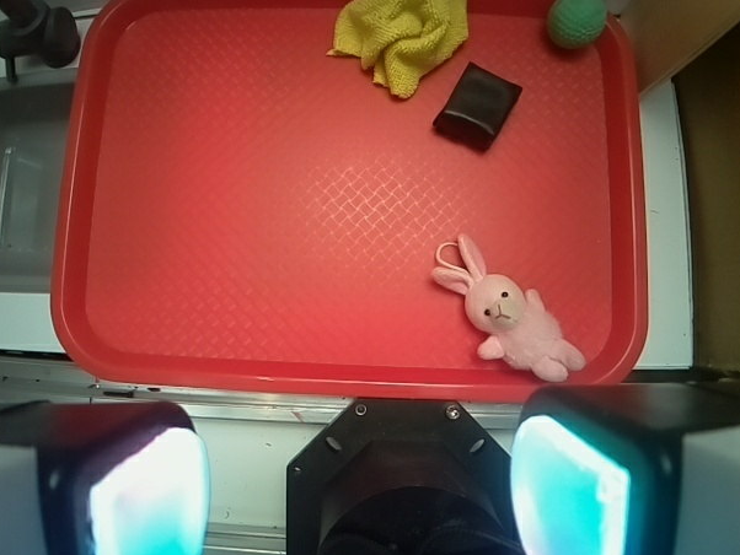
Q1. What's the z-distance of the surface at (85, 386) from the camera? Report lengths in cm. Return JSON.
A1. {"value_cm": 28.6}

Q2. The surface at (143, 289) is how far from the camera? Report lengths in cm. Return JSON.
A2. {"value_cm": 28.4}

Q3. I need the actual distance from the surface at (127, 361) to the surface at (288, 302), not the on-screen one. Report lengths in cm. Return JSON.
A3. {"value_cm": 12.3}

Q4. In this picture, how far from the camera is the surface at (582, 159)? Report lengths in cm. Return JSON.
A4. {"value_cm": 30.8}

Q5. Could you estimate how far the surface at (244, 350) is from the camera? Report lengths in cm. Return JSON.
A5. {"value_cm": 28.4}

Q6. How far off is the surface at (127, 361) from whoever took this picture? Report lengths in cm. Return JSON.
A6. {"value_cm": 27.5}

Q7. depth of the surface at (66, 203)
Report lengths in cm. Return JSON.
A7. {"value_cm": 27.5}

